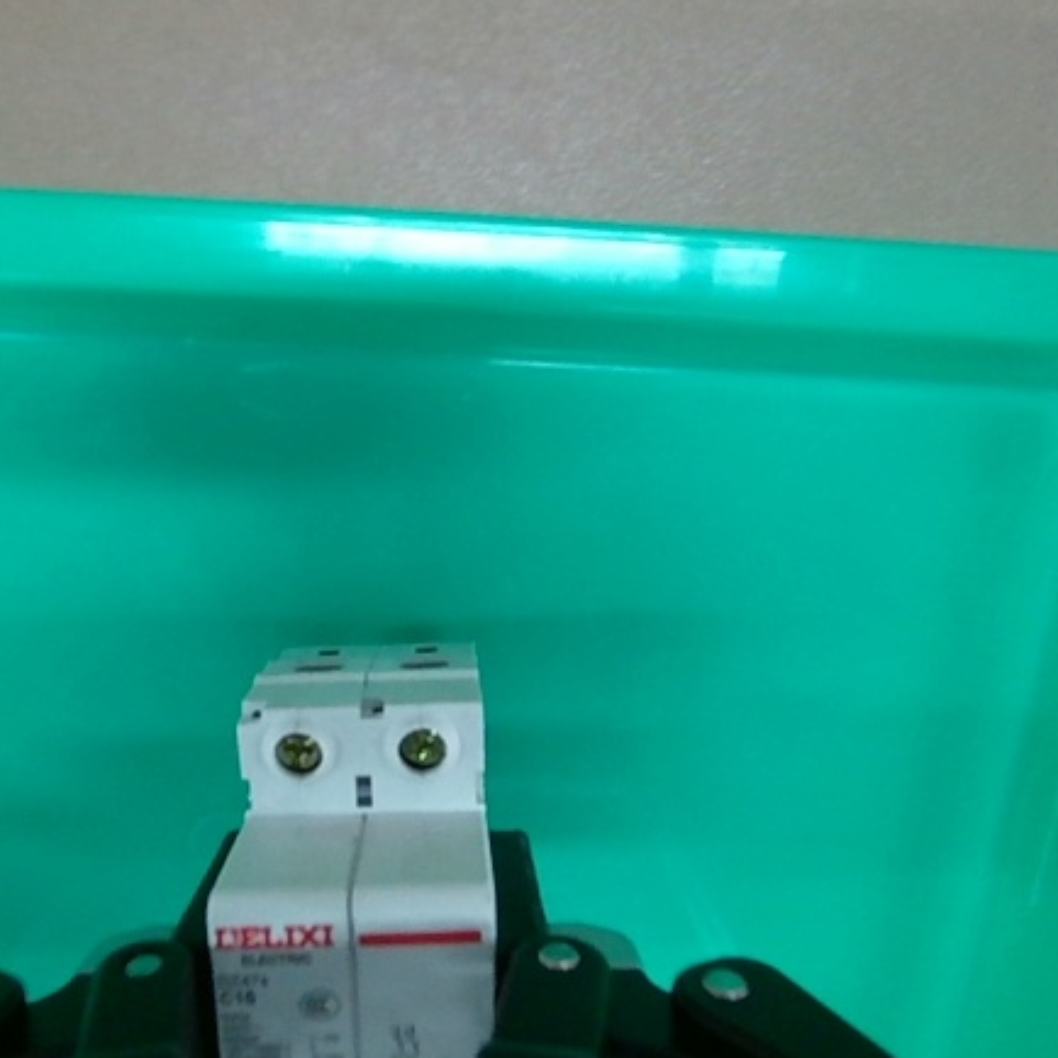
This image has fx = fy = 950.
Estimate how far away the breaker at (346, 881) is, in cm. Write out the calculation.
Physical size ~ 3.6 cm
Edge pixels: (218, 881), (493, 881)
Apparent size = 493 - 218 = 275 px
Distance from the camera = focal length * physical size / apparent size = 950 * 3.6 / 275 = 12.4 cm
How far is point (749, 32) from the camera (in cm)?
16.2
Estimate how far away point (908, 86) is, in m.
0.16
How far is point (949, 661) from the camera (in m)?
0.19
